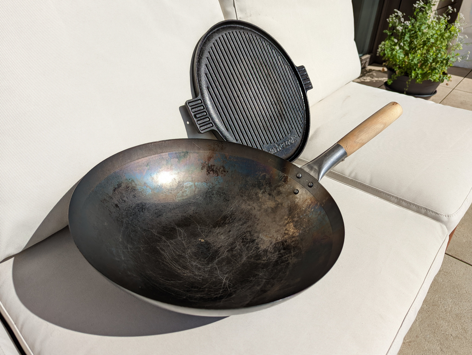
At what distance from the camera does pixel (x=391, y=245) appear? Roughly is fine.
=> About 62 centimeters
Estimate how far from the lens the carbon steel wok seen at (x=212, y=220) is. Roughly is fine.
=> About 60 centimeters
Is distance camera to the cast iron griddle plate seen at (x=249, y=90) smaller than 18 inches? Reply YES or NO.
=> NO
